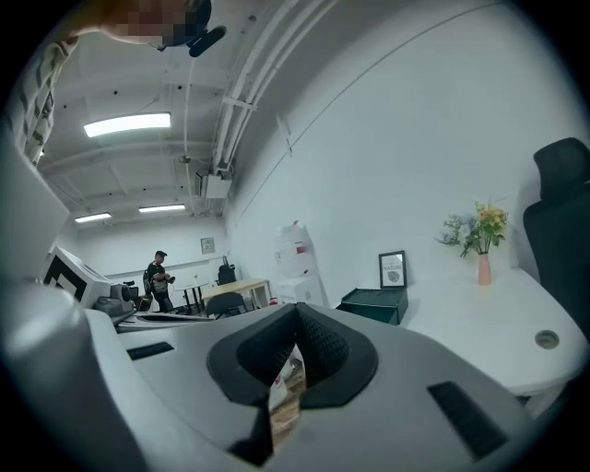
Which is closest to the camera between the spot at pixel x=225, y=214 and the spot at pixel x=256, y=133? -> the spot at pixel x=256, y=133
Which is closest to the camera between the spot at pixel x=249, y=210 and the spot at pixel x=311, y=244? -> the spot at pixel x=311, y=244
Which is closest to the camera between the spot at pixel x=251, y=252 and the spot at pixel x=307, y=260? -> the spot at pixel x=307, y=260
